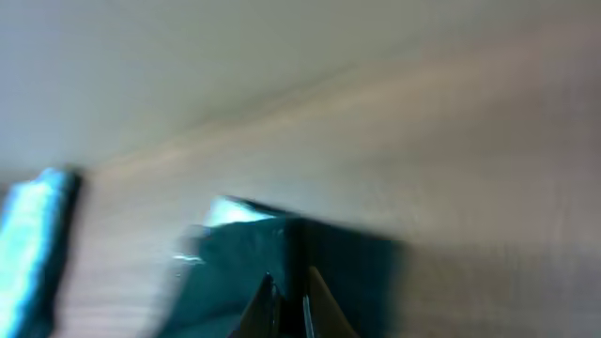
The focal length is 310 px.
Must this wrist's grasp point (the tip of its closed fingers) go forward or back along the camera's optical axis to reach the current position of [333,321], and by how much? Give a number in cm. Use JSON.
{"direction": "back", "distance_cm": 3.5}

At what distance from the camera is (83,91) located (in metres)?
0.37

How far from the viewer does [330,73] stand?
323mm

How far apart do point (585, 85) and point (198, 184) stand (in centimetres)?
38.1

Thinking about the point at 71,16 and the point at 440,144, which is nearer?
the point at 440,144

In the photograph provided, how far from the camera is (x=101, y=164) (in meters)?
0.57

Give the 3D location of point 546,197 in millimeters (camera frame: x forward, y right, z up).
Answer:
(191, 157, -19)

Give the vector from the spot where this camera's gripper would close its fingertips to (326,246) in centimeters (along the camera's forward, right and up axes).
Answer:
(16.0, 2.4, -3.1)

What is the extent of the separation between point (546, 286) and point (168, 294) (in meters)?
0.34

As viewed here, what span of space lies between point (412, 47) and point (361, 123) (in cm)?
8.5

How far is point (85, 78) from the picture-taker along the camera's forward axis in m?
0.34

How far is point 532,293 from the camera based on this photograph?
0.575ft

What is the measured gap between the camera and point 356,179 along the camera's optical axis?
0.888ft

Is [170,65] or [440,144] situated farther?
[170,65]

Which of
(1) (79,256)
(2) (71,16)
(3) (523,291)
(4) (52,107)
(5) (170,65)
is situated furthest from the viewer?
(1) (79,256)

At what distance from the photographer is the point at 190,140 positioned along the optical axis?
450 millimetres

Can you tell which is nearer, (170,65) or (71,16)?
(71,16)

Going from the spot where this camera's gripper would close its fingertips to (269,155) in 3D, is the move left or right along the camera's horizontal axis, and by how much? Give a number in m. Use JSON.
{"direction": "left", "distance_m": 0.031}

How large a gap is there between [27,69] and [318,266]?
377 mm

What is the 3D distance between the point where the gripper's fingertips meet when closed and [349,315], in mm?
148

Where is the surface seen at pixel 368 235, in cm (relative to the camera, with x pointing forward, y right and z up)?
(24.3, 5.7, -5.4)

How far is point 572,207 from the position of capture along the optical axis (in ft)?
0.60

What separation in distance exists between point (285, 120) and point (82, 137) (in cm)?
34.8

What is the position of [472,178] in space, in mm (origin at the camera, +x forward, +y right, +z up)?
(219, 127, -8)

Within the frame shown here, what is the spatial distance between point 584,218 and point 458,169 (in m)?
0.07

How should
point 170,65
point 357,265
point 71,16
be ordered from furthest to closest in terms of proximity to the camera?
point 170,65 → point 71,16 → point 357,265

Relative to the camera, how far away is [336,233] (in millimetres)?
257
